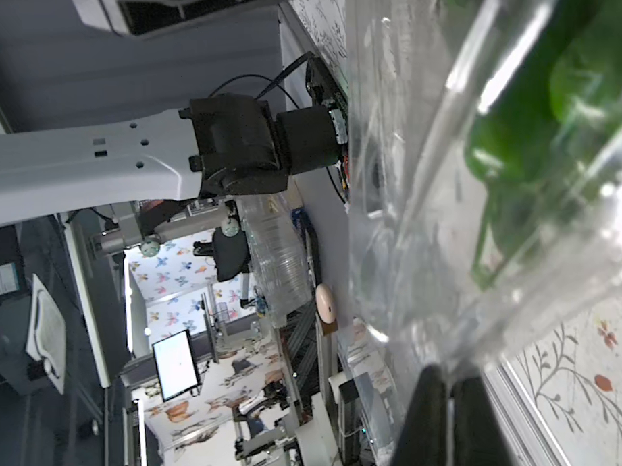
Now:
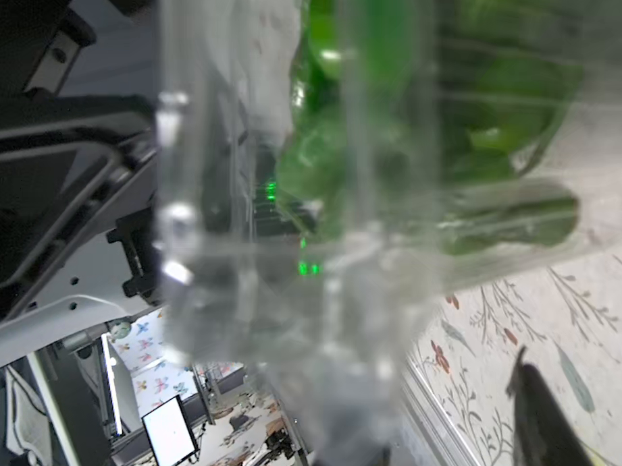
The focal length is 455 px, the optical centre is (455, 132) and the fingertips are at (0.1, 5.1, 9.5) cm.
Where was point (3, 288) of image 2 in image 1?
[164, 5]
